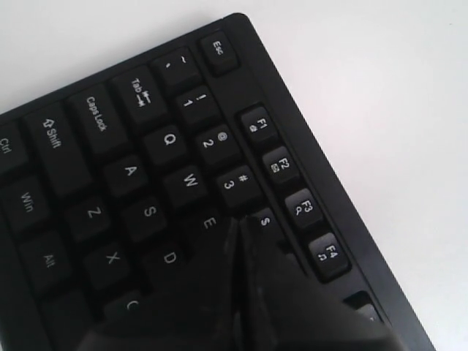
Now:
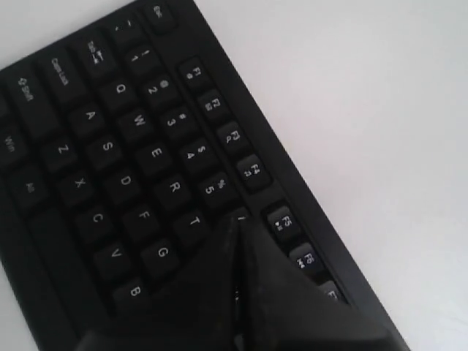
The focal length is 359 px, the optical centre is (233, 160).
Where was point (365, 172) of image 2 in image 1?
[452, 252]
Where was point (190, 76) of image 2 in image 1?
[254, 128]
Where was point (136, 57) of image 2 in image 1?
[189, 102]
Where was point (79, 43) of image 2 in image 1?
[121, 80]
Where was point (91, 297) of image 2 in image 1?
out of view
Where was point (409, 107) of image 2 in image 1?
out of view
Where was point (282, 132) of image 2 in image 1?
[353, 197]
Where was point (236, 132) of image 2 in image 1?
[309, 201]
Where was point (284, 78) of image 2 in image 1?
[355, 132]
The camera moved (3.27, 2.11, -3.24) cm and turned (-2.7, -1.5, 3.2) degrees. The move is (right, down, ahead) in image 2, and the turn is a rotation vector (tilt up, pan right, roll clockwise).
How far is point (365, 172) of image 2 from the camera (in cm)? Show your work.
In image 1: (452, 252)
Lens distortion: small
With the camera's turn undone = (452, 252) rotated by (2.7, 1.5, -3.2) degrees = (467, 223)
Disparity in x = 467 − 365 = 102 px
Pixels from centre = 467 − 233 = 234 px
Depth = (focal length × move right − pixels from centre × move ahead) / disparity = (359 × 3.27 − 234 × (-3.24)) / 102 = (1173.93 − (-758.16)) / 102 = 1932.09 / 102 = 18.9 cm
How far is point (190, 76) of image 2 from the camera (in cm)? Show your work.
In image 1: (254, 128)
Lens distortion: small
With the camera's turn undone = (254, 128) rotated by (2.7, 1.5, -3.2) degrees = (261, 109)
Disparity in x = 261 − 190 = 71 px
Pixels from centre = 261 − 233 = 28 px
Depth = (focal length × move right − pixels from centre × move ahead) / disparity = (359 × 3.27 − 28 × (-3.24)) / 71 = (1173.93 − (-90.72)) / 71 = 1264.65 / 71 = 17.8 cm
